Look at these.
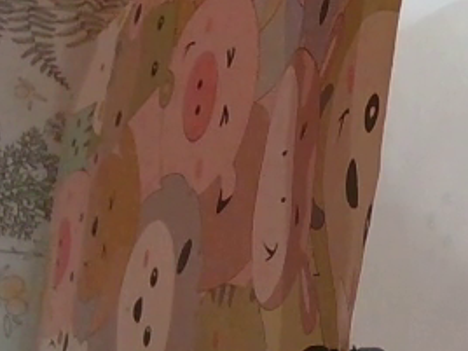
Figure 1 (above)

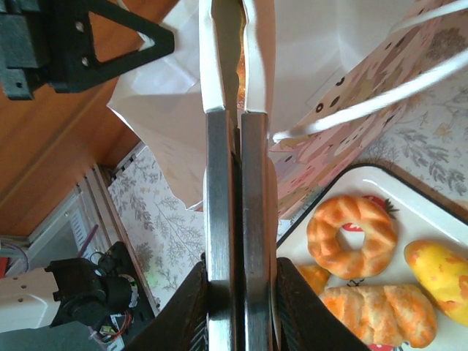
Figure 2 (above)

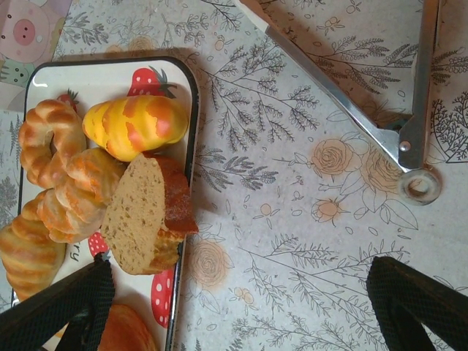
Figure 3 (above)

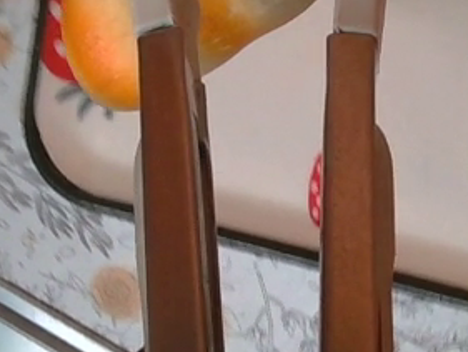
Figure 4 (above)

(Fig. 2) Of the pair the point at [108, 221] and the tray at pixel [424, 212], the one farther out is the point at [108, 221].
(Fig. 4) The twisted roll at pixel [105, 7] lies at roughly 15.6 centimeters from the camera.
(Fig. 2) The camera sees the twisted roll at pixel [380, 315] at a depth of 29.3 centimeters.
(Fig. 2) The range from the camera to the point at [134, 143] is 69.4 centimeters.
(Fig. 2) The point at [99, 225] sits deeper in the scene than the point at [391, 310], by 31.9 centimeters.
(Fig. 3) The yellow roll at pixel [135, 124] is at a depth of 24.0 centimeters.
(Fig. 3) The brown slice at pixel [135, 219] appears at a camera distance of 25.2 centimeters.
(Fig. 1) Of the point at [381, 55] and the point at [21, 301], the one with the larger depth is the point at [21, 301].
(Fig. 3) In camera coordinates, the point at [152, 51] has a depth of 28.4 centimeters.
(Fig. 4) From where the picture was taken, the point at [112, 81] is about 16.1 centimeters away.
